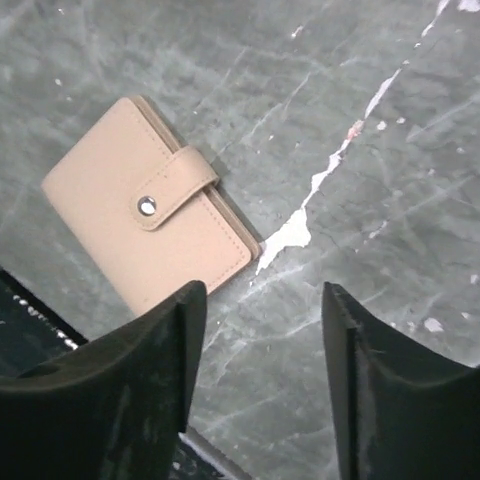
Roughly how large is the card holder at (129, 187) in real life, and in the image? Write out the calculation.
Physical size ≈ 10.4 cm
Opposite edges: (89, 130), (211, 291)
Size in the image = sqrt((211 - 89)^2 + (291 - 130)^2) = 202 px
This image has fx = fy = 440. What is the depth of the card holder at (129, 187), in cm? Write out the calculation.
Depth = focal length * physical size / size in the image = 440 * 10.4 / 202 = 22.7 cm
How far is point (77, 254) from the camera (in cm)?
25.1
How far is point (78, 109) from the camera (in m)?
0.24
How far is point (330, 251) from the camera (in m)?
0.21
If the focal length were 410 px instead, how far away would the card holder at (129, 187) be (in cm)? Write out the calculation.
Depth = focal length * physical size / size in the image = 410 * 10.4 / 202 = 21.1 cm
